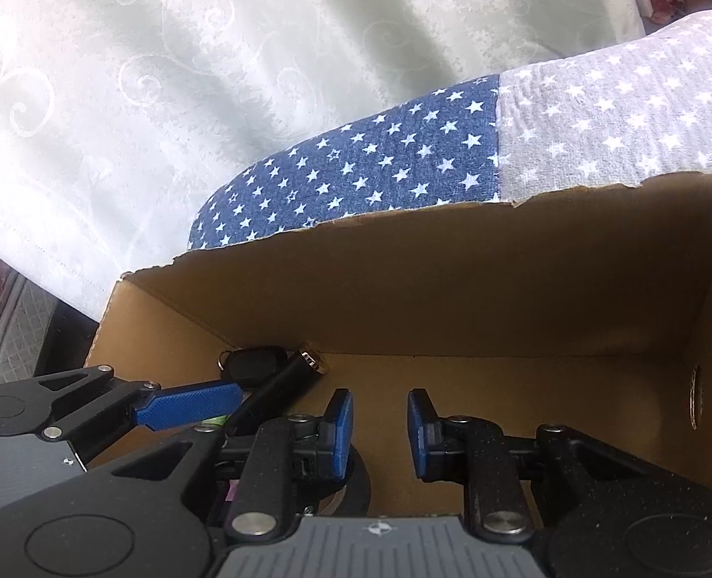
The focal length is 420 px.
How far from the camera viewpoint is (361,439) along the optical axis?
8.49 inches

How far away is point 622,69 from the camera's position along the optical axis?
9.23 inches

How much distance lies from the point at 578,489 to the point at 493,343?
129mm

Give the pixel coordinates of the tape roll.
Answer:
[352, 497]

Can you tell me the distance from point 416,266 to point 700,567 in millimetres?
123

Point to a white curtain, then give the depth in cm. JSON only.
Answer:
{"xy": [211, 49], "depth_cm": 40.7}

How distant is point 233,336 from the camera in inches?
10.93

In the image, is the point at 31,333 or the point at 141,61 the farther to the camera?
the point at 31,333

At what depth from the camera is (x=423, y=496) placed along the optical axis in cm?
18.3

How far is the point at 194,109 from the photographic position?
437 mm

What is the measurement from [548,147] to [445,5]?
59.7 cm

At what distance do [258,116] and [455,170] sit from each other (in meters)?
0.319

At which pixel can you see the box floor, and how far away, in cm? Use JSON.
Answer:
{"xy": [528, 382], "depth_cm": 18.2}

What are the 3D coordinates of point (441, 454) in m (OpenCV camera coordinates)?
(0.019, 0.038, 0.092)

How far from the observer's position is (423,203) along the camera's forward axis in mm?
273

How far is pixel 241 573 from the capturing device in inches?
1.81

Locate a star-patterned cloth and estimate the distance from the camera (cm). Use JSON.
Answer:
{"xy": [384, 164], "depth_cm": 31.9}

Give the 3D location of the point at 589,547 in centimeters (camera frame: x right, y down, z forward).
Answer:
(3.2, 3.6, 4.6)

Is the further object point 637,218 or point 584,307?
point 584,307

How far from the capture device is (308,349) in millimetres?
253

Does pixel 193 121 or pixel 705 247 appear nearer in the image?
pixel 705 247
